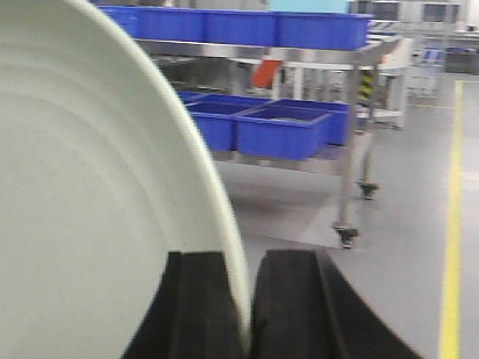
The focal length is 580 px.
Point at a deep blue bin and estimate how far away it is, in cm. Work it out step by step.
Position in the image: (342, 31)
Opposite edges: (278, 30), (366, 32)
Apparent size = √((366 − 278)² + (32 − 30)²) = 88 px
Real size ≈ 37.5 cm
Distance = focal length × real size ÷ apparent size = 580 × 37.5 ÷ 88 = 247.2 cm
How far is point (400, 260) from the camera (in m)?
2.352
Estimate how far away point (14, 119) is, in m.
0.180
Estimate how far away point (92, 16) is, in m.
0.154
